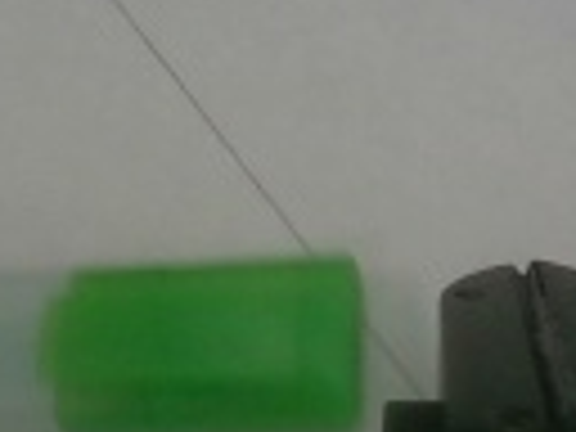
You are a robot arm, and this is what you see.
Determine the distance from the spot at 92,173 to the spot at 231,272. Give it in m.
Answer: 0.041 m
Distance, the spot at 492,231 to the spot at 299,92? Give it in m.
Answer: 0.041 m
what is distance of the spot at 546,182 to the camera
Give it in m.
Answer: 0.145 m
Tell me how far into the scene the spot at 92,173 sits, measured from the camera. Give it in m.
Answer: 0.164 m
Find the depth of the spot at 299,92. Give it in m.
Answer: 0.162 m
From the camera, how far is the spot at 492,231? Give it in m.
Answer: 0.143 m
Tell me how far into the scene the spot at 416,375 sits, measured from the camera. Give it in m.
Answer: 0.136 m
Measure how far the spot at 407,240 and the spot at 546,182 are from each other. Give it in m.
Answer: 0.023 m
